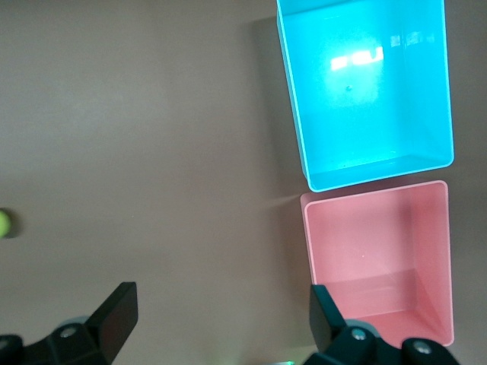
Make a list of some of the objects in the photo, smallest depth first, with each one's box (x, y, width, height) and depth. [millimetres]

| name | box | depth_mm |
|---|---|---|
| blue plastic bin | [277, 0, 177, 192] | 541 |
| green ball | [0, 211, 11, 27] | 590 |
| pink plastic bin | [301, 181, 153, 166] | 606 |

